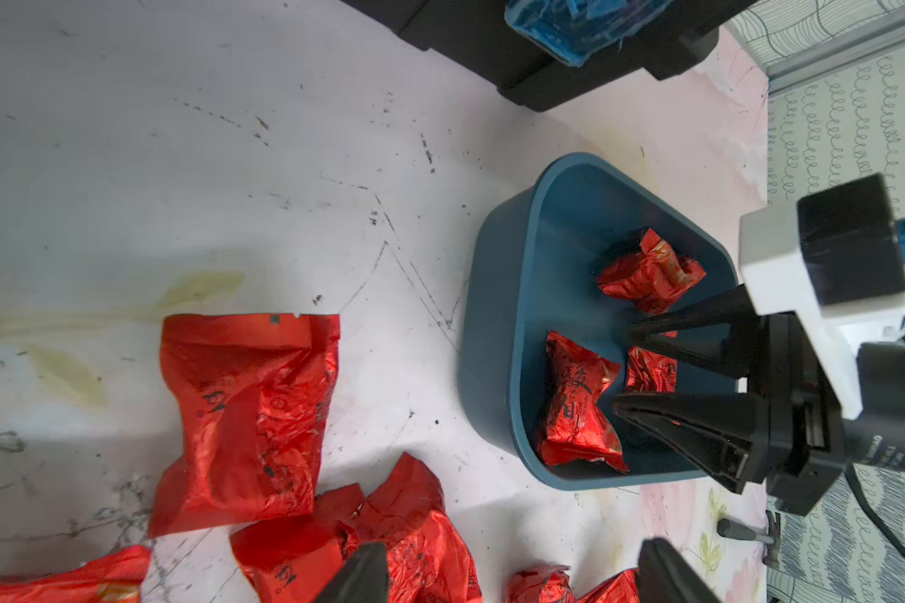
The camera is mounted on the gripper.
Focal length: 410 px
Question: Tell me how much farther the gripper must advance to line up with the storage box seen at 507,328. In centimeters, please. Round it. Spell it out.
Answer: Eleven centimetres.

